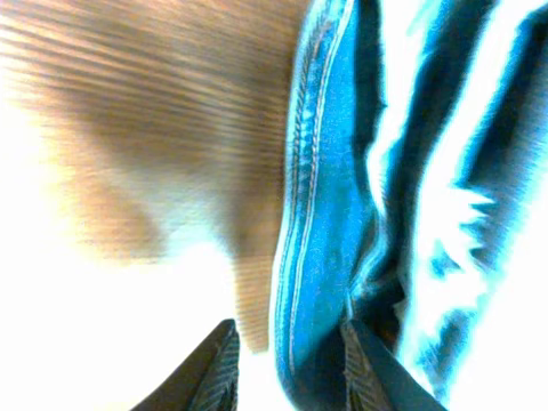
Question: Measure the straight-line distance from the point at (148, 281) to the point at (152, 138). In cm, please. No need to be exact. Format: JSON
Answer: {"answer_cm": 4}

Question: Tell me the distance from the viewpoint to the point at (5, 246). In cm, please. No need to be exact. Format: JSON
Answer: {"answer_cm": 8}

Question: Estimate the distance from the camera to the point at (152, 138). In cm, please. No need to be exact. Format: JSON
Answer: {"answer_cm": 9}

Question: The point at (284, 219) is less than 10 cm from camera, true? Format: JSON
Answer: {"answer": false}

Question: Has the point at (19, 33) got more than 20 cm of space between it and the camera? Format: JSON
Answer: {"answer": false}

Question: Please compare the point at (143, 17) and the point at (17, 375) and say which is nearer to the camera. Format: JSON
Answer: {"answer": "point at (143, 17)"}

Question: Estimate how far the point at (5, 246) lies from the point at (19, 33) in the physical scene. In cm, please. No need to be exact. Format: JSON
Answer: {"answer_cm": 4}

